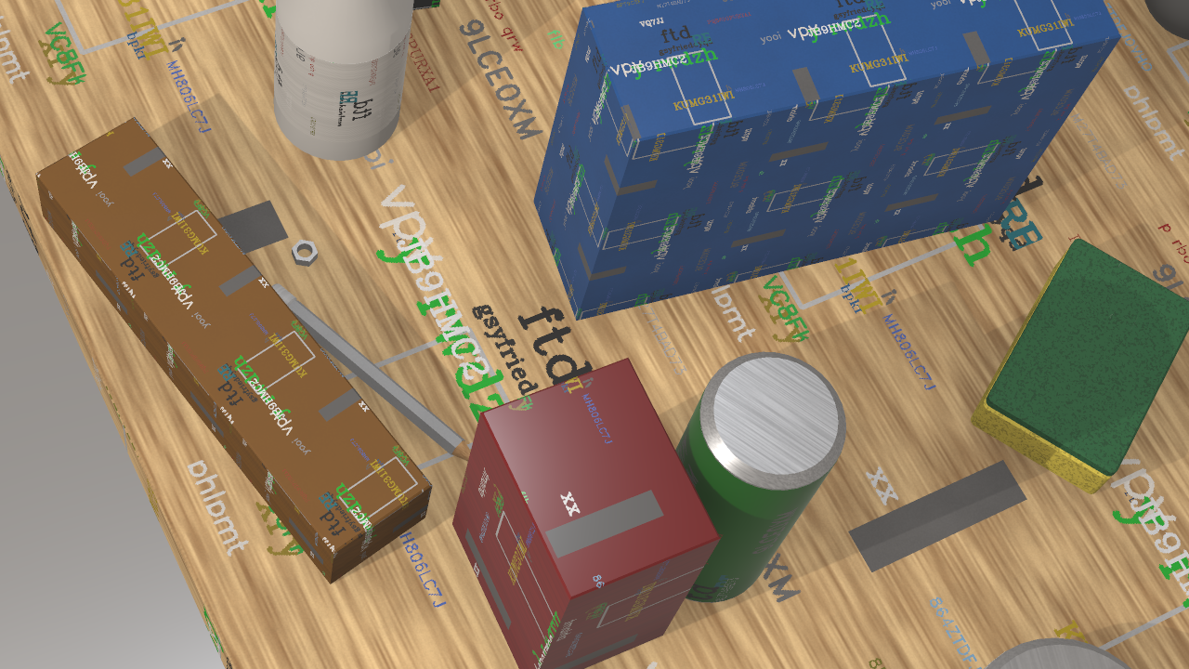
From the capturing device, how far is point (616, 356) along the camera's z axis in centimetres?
88.9

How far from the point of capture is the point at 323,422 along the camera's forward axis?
816 millimetres

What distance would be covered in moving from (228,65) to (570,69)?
0.613ft

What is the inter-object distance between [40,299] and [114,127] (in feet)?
2.291

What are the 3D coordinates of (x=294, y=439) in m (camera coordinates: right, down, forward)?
(-0.116, 0.040, 0.811)

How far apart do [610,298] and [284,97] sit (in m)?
0.162

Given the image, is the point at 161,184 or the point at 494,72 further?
the point at 494,72

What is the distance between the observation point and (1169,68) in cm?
99.9

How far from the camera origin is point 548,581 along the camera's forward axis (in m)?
0.736

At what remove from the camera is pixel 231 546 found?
32.59 inches

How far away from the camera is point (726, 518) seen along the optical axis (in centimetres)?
76.2

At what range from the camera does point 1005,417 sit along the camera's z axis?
0.881 meters

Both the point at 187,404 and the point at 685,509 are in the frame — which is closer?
the point at 685,509

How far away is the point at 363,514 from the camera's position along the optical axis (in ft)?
2.632

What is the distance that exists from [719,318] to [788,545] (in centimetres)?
10.6

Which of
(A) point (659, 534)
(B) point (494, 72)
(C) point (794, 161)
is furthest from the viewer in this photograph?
(B) point (494, 72)

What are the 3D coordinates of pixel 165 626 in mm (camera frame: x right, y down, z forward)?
(-301, 205, 1472)
